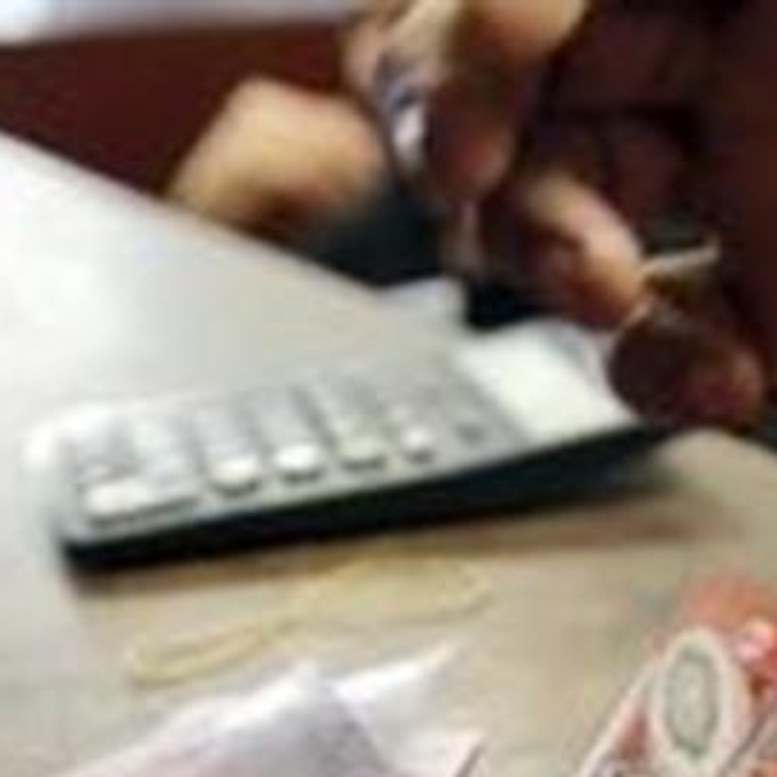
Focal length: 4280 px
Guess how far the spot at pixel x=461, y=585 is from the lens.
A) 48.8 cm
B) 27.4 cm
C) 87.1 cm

C) 87.1 cm

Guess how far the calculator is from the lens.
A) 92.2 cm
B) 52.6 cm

A) 92.2 cm

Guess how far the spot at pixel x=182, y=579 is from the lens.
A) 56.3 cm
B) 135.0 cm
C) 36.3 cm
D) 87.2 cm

D) 87.2 cm

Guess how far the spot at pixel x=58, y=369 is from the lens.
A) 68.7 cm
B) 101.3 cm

B) 101.3 cm

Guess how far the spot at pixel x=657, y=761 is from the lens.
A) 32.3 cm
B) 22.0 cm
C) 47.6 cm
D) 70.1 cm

D) 70.1 cm

